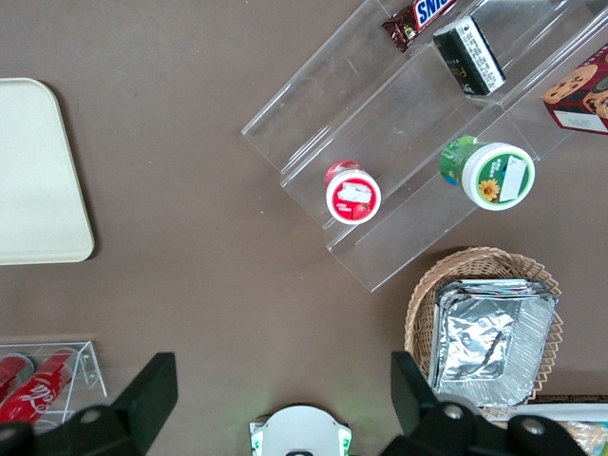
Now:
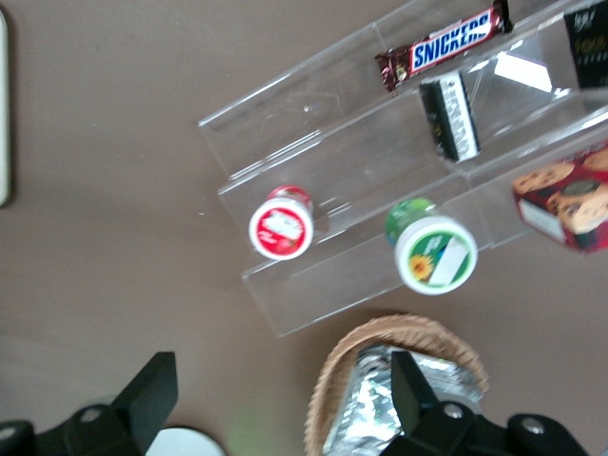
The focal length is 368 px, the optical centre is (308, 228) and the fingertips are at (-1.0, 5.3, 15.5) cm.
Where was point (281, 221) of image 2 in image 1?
[353, 190]
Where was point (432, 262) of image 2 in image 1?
[498, 182]
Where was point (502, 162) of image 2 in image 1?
[528, 83]
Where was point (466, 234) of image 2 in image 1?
[521, 150]
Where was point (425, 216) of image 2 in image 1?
[479, 146]
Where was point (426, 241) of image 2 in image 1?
[489, 166]
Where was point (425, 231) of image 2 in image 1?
[485, 158]
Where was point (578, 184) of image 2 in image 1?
[606, 79]
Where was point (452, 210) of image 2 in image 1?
[494, 138]
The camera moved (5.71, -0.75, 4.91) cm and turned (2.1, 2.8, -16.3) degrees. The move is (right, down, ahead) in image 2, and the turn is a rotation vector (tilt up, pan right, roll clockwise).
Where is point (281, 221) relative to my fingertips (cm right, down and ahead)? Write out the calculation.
In image 1: (353, 190)
Lens distortion: small
Without the rotation = (353, 190) rotated by (-2.1, -2.8, 16.3) degrees = (342, 215)
Shift in x = 342 - 281 = 61 px
Pixels from centre = 342 - 308 = 34 px
Depth = (focal length × move right - pixels from centre × move ahead) / shift = (368 × 5.71 - 34 × 4.91) / 61 = (2101.28 - 166.94) / 61 = 1934.34 / 61 = 31.7 cm
Right of the camera = (x - centre x) × depth / focal length = (281 - 308) × 31.7 / 368 = -2.3 cm
Down from the camera = (y - centre y) × depth / focal length = (221 - 228) × 31.7 / 368 = -0.6 cm
Offset = (right, down, depth) - fingertips = (-2.3, -0.6, 31.7) - (-1.0, 5.3, 15.5) = (-1.3, -5.9, 16.2) cm
Is that point where the fingertips would close? no
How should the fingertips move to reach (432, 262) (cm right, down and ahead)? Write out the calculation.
In image 1: (498, 182)
Lens distortion: small
Without the rotation = (498, 182) rotated by (-2.1, -2.8, 16.3) degrees = (479, 248)
Shift in x = 479 - 432 = 47 px
Pixels from centre = 479 - 308 = 171 px
Depth = (focal length × move right - pixels from centre × move ahead) / shift = (368 × 5.71 - 171 × 4.91) / 47 = (2101.28 - 839.61) / 47 = 1261.67 / 47 = 26.8 cm
Right of the camera = (x - centre x) × depth / focal length = (432 - 308) × 26.8 / 368 = 9.0 cm
Down from the camera = (y - centre y) × depth / focal length = (262 - 228) × 26.8 / 368 = 2.5 cm
Offset = (right, down, depth) - fingertips = (9.0, 2.5, 26.8) - (-1.0, 5.3, 15.5) = (10.0, -2.8, 11.3) cm
Is that point where the fingertips would close? no
